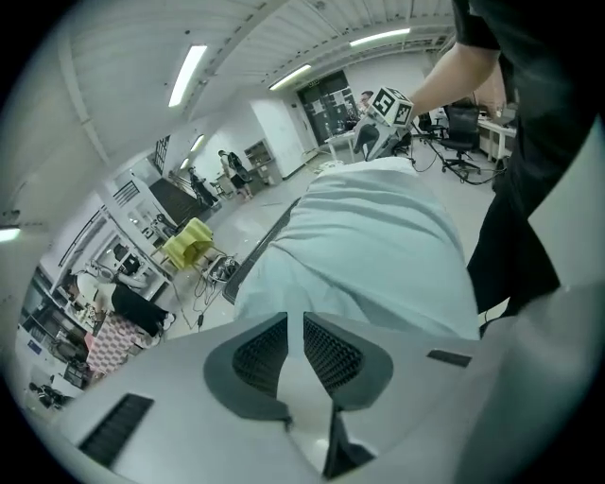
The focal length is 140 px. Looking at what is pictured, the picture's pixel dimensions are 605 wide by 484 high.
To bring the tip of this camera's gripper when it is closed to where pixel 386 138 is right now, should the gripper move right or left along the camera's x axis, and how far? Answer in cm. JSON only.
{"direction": "right", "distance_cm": 21.5}

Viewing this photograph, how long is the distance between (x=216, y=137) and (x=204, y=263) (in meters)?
4.343

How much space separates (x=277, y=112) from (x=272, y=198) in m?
2.836

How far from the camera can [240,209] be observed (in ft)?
11.714

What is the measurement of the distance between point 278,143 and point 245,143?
3.281 feet

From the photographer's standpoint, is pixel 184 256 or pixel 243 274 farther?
pixel 184 256

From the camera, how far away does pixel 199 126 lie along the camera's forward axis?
10.395 ft

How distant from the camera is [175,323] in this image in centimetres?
137.1

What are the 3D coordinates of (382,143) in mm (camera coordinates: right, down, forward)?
(218, -258, 293)

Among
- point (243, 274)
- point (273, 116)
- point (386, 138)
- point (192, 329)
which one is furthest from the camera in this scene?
point (273, 116)

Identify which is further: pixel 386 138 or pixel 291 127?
pixel 291 127

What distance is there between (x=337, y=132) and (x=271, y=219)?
185.6 centimetres

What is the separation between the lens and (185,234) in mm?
1454

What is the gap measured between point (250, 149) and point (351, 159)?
2.847 metres

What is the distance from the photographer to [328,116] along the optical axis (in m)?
4.100

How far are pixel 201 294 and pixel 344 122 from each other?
12.218 ft

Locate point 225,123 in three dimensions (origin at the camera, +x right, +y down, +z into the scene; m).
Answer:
(-2.185, -3.583, 3.237)

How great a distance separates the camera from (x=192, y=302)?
5.122 ft

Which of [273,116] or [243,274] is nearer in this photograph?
[243,274]

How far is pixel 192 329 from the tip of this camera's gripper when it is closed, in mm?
1867

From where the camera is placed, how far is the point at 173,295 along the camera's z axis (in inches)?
74.36

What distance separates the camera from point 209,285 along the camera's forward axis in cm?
167.4

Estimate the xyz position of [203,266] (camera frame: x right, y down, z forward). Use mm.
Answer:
(-1535, 382, 2048)

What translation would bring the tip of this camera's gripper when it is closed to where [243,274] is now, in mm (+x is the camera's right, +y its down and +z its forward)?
(-208, 64, 383)

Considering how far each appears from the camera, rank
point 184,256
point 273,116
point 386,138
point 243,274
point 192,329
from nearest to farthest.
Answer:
1. point 386,138
2. point 243,274
3. point 192,329
4. point 184,256
5. point 273,116

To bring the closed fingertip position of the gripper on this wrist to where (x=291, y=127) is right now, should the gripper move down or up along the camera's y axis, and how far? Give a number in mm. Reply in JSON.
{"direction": "up", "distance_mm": 3785}

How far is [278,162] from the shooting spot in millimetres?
3652
